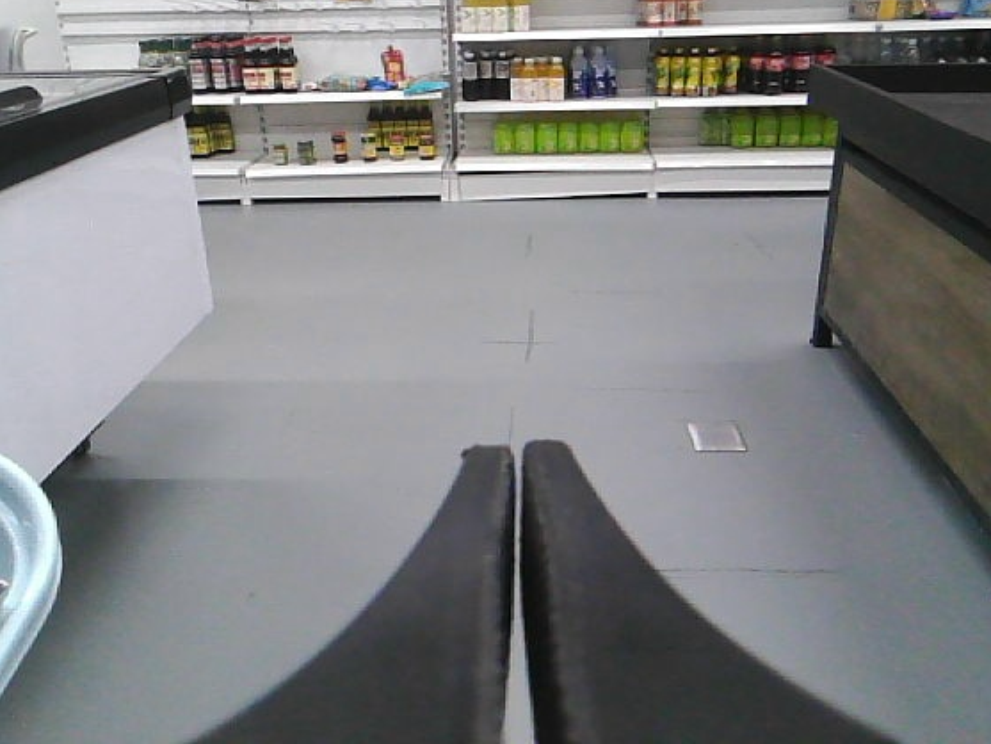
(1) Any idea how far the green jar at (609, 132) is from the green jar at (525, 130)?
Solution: 39.1 centimeters.
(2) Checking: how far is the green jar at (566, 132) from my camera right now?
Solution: 412.3 centimeters.
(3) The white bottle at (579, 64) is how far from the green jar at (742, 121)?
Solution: 81.5 centimeters.
